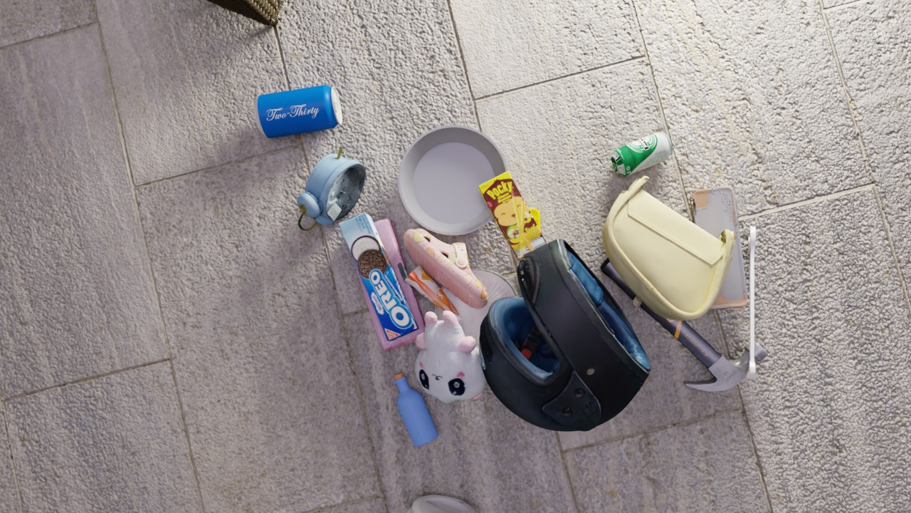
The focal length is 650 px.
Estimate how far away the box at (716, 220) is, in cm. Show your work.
Edges: (711, 188), (728, 308)
Physical size: about 21.3 cm
Size in pixels = sqrt((728 - 711)^2 + (308 - 188)^2) = 121 px
Depth = focal length * physical size / size in pixels = 650 * 21.3 / 121 = 114.4 cm
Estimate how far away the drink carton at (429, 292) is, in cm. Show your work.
Edges: (409, 272), (461, 317)
Physical size: about 12.3 cm
Size in pixels = sqrt((461 - 409)^2 + (317 - 272)^2) = 69 px
Depth = focal length * physical size / size in pixels = 650 * 12.3 / 69 = 115.9 cm
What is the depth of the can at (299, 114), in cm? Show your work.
Edges: (257, 116), (340, 104)
Physical size: about 15.4 cm
Size in pixels = sqrt((340 - 257)^2 + (116 - 104)^2) = 84 px
Depth = focal length * physical size / size in pixels = 650 * 15.4 / 84 = 119.2 cm
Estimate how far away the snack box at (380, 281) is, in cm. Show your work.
Edges: (360, 213), (406, 343)
Physical size: about 24.3 cm
Size in pixels = sqrt((406 - 360)^2 + (343 - 213)^2) = 138 px
Depth = focal length * physical size / size in pixels = 650 * 24.3 / 138 = 114.5 cm
